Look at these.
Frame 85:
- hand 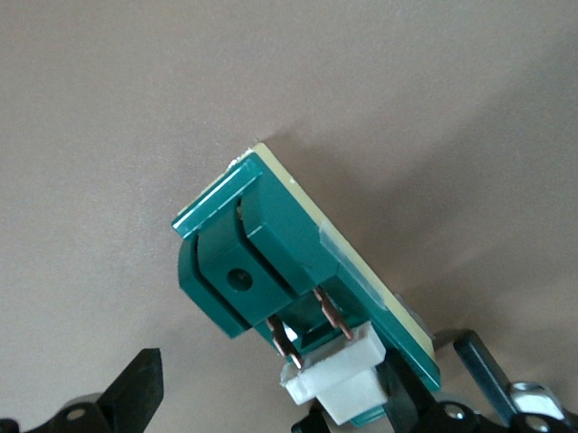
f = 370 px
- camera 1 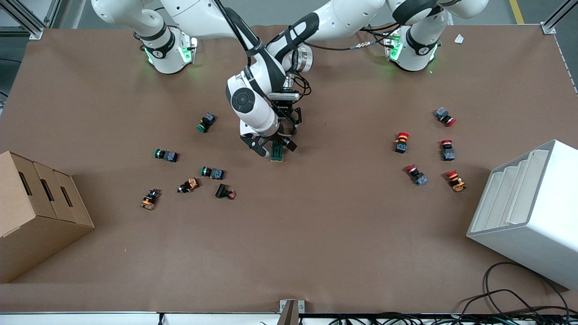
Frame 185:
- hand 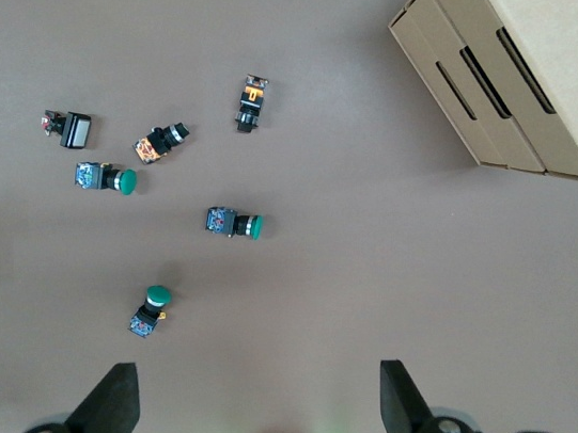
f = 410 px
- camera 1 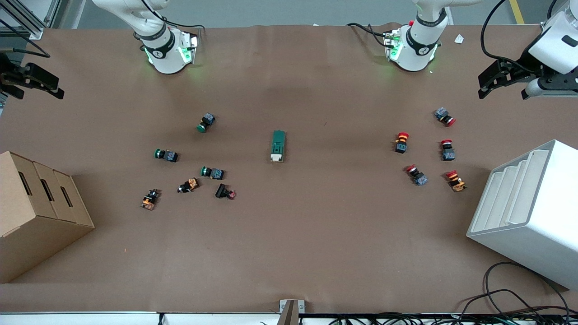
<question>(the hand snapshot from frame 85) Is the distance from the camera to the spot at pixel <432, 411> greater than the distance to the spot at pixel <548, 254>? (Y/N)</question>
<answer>N</answer>
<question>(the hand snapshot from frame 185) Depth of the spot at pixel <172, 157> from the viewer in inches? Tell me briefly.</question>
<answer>Approximately 24.1 in.</answer>
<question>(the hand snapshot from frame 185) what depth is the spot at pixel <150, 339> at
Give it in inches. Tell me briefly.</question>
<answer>About 26.4 in.</answer>
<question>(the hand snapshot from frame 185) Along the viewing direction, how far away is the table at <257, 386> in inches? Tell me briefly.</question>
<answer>Approximately 27.0 in.</answer>
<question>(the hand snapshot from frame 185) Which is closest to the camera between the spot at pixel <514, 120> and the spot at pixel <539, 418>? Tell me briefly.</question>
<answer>The spot at pixel <514, 120>, I think.</answer>
